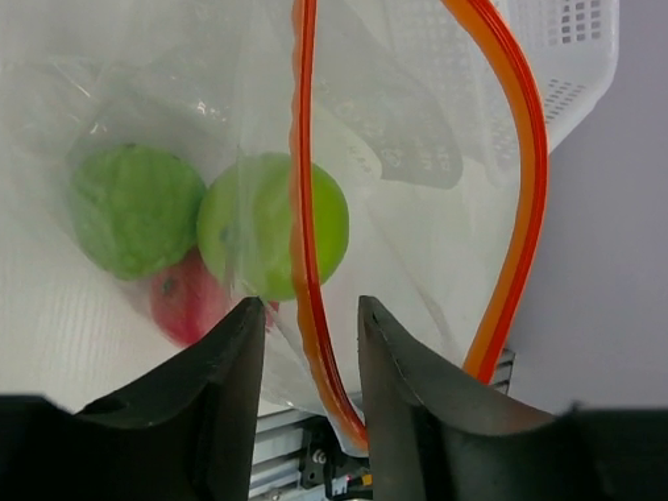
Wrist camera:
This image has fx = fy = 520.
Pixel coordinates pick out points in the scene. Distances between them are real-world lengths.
Euclidean distance the spot at (x=115, y=19) to the spot at (x=419, y=5):
23 centimetres.
lens-to-spot at (x=580, y=481) distance:
3 centimetres.
estimated depth of the spot at (x=146, y=12):
30 centimetres.
far object the spot at (x=157, y=343) vs the spot at (x=157, y=236):
The spot at (x=157, y=343).
depth order the spot at (x=419, y=5) vs the spot at (x=115, y=19) - farther:
The spot at (x=419, y=5).
distance the spot at (x=476, y=87) to the spot at (x=580, y=481):
38 centimetres.
the spot at (x=476, y=87) distance from lens:
38 centimetres.
